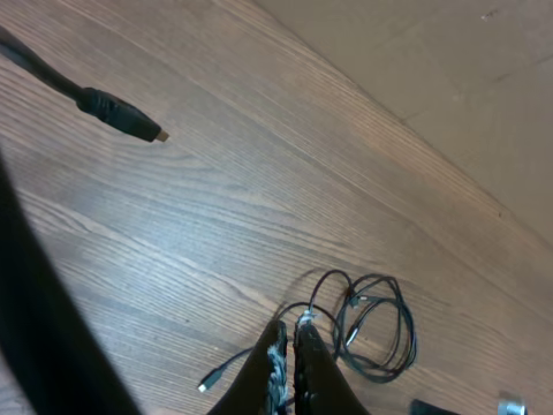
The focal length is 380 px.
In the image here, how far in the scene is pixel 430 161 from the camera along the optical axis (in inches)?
27.02

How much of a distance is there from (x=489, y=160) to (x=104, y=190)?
2.088ft

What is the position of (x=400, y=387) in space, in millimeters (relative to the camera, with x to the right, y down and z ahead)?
(203, 295, 599)

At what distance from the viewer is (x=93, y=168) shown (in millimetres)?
425

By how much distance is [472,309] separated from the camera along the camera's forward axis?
70.3 centimetres

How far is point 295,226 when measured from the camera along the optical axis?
1.764 feet

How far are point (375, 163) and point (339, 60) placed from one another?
175 millimetres

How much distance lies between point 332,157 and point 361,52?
6.41 inches

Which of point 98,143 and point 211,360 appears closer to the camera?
point 98,143

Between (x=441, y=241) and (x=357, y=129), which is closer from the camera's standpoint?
(x=357, y=129)

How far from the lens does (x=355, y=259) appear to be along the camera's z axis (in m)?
0.58

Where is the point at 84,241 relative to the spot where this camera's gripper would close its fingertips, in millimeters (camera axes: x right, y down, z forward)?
(-211, 3, 319)

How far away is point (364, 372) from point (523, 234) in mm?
522

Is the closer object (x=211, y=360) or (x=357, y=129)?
(x=211, y=360)

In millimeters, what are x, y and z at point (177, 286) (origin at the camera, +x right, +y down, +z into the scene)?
(-117, 94, 455)

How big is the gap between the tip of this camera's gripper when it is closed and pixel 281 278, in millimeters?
429

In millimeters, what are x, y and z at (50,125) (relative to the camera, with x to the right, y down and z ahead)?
(-241, -88, 410)

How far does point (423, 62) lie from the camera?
53.0cm

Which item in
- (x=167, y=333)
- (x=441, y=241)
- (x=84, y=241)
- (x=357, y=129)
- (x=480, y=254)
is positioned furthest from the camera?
(x=480, y=254)

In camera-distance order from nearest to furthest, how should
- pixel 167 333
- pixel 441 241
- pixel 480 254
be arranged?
1. pixel 167 333
2. pixel 441 241
3. pixel 480 254

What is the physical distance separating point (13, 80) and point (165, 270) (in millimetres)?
255

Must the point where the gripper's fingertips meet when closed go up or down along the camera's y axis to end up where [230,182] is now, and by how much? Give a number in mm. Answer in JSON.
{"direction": "up", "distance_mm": 67}

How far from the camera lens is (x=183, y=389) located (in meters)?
0.45

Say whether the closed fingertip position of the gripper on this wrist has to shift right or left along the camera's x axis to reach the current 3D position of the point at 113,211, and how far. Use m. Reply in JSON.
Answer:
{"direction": "left", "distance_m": 0.187}

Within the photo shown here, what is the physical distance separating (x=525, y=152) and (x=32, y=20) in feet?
2.38

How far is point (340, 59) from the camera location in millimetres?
586

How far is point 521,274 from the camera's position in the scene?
0.79m
